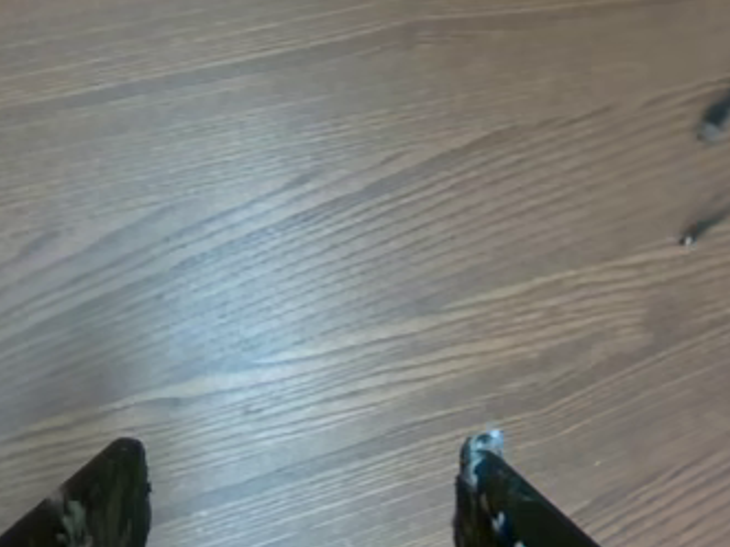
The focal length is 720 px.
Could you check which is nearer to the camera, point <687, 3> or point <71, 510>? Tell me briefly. Between point <71, 510> and point <687, 3>, the nearer to the camera turns out to be point <71, 510>.
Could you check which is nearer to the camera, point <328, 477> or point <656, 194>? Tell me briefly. Between point <656, 194> and point <328, 477>, the nearer to the camera turns out to be point <328, 477>.
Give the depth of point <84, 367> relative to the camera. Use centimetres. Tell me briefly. From the lens, point <84, 367> is about 45.7 centimetres away.
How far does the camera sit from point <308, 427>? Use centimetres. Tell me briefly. Point <308, 427> sits 49.4 centimetres from the camera.
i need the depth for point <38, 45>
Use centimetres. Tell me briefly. From where the picture was taken, point <38, 45> is about 48.0 centimetres away.
